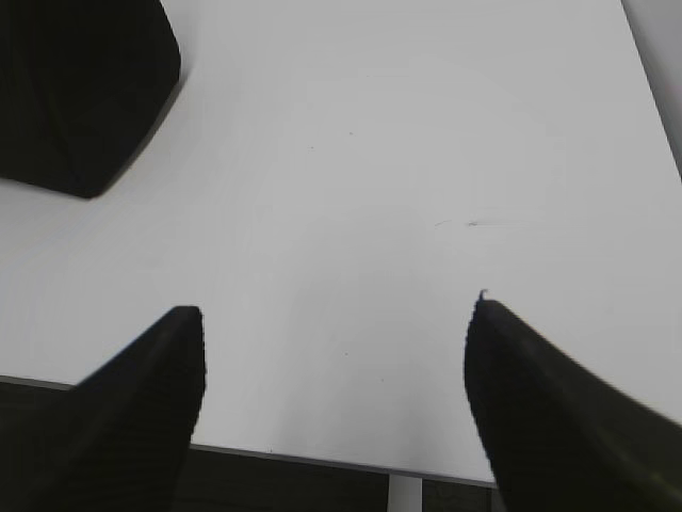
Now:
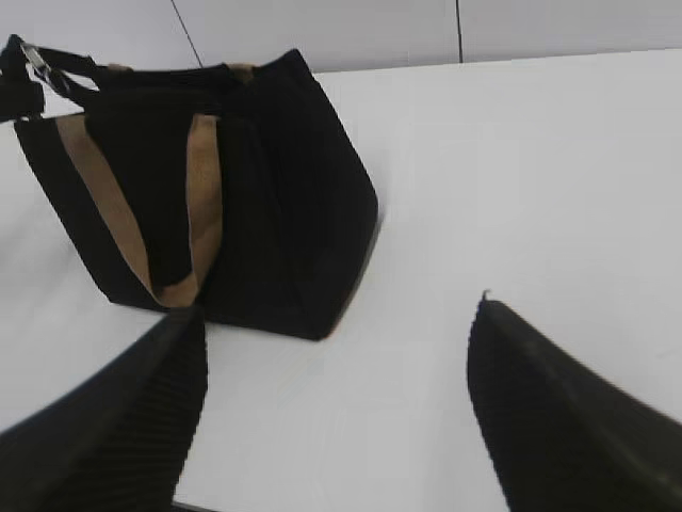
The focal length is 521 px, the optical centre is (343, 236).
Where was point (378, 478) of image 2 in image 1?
hidden
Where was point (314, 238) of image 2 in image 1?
[89, 75]
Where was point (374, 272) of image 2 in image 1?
[166, 133]
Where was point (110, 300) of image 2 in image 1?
out of view
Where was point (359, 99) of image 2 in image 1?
out of view
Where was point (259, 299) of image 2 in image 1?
[10, 141]
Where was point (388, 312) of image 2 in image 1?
[176, 176]
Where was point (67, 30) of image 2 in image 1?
out of view
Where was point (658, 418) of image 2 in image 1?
on the gripper
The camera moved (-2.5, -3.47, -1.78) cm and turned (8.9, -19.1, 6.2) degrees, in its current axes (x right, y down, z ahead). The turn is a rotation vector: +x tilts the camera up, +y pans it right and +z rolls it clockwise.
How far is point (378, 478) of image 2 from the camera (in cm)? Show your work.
In image 1: hidden, so can't triangulate
Depth by eye ≈ 32.4 cm
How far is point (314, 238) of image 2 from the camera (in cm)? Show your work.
In image 1: (89, 75)
Lens distortion: small
Corrected for the turn = (89, 75) rotated by (-8.9, 19.1, -6.2) degrees = (275, 188)
Disparity in y = 188 − 238 = -50 px
Pixels from centre = 188 − 236 = -48 px
Depth = (focal length × move down − pixels from centre × move ahead) ÷ disparity = (521 × (-3.47) − (-48) × (-1.78)) ÷ (-50) = (-1807.87 − 85.44) ÷ (-50) = -1893.31 ÷ (-50) = 37.9 cm
